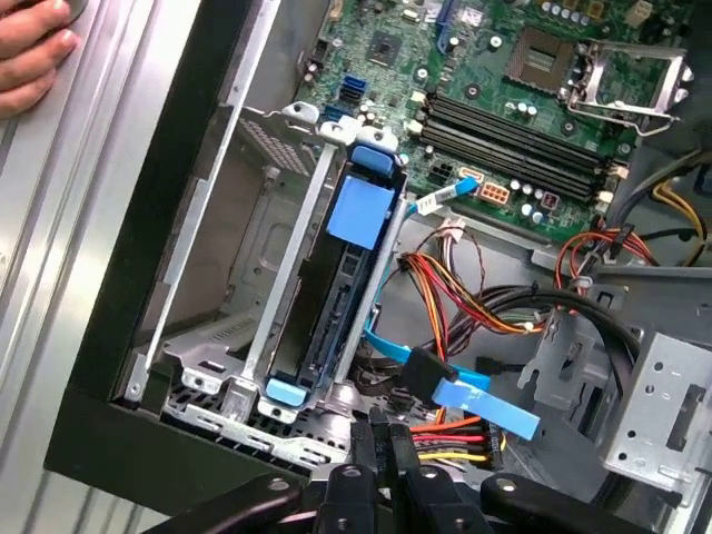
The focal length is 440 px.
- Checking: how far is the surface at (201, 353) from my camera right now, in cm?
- around 21.1 cm
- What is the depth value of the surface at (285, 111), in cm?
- around 18.6 cm
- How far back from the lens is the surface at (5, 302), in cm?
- around 35.2 cm
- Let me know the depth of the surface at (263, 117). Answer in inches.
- around 7.5 in
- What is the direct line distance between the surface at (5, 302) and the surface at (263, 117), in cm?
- around 30.7 cm
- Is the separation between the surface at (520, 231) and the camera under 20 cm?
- no
